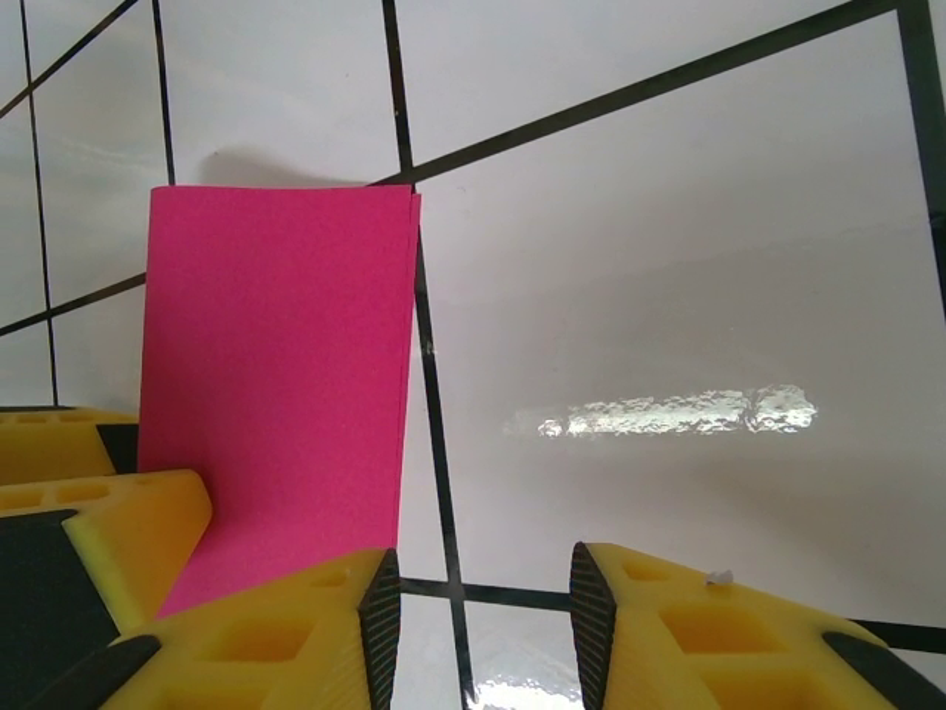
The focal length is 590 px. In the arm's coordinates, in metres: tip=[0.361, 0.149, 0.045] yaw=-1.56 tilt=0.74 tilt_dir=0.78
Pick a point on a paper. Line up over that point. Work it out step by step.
Paper: at (281, 296)
Spot straight below the gripper: (572, 530)
Offset right in the image ≈ -0.079 m
Offset up in the image ≈ 0.056 m
Image right, in the arm's axes = (cos(yaw), sin(yaw)) = (cos(-1.56), sin(-1.56)) = (0.011, -1.000)
Image up, in the arm's axes = (-sin(yaw), cos(yaw)) = (1.000, 0.011)
Move = offset right · image right + offset up · image up = -0.079 · (0.011, -1.000) + 0.056 · (1.000, 0.011) = (0.055, 0.080) m
Goal = tip + move = (0.361, 0.149) + (0.055, 0.080) = (0.416, 0.229) m
Distance to move = √(0.055² + 0.080²) = 0.097 m
Already lined up (within 0.02 m)? 0.097 ≥ 0.02, so no
